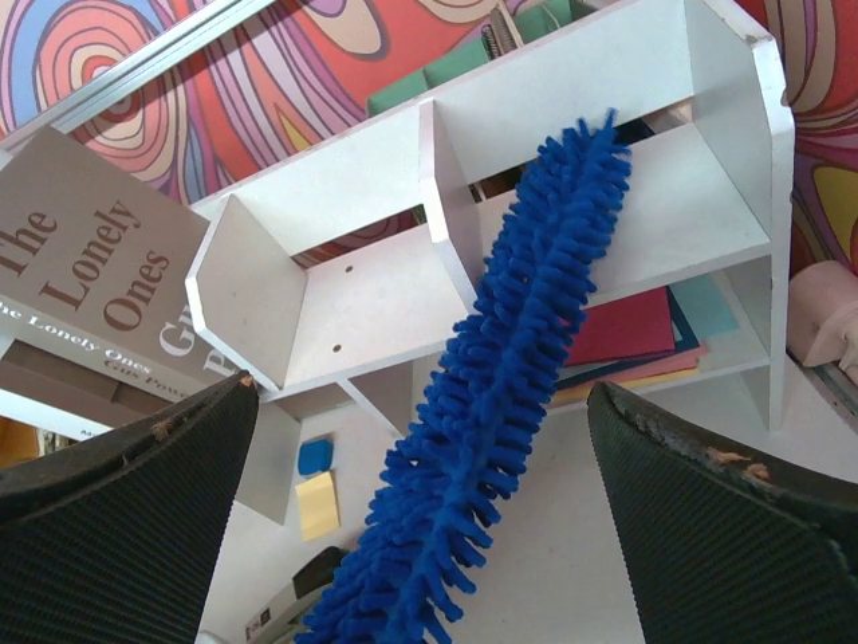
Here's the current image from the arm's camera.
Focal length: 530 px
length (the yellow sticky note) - 0.07 metres.
